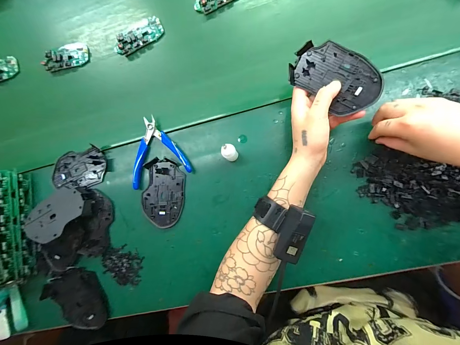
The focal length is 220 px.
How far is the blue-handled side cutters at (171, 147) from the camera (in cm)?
38.5
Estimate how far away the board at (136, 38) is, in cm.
41.3
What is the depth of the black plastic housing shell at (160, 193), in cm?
38.5
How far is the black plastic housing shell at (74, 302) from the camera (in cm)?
39.1
